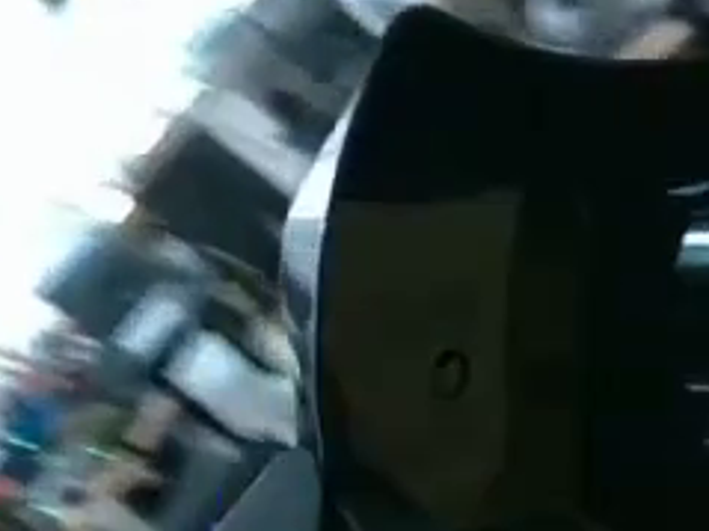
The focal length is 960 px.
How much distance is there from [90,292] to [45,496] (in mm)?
814

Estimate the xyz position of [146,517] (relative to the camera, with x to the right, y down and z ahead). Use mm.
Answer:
(-811, 981, 3610)

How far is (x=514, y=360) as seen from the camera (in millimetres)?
141

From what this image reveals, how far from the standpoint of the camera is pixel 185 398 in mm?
3730

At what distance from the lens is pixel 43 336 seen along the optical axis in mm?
3631

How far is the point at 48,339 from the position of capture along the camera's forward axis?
11.927ft

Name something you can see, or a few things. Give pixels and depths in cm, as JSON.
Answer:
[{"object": "mini plate", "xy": [568, 363], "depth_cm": 14.7}]

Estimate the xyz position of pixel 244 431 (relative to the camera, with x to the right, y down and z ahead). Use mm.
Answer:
(-442, 660, 3750)

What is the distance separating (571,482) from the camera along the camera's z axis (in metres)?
0.145

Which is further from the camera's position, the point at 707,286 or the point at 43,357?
the point at 43,357

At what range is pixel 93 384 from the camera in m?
3.658

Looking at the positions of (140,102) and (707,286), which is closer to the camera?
(707,286)

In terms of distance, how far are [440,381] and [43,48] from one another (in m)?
3.862

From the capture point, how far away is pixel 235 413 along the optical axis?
375.5cm

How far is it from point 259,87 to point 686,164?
3895 mm

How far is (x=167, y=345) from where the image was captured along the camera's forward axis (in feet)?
12.314
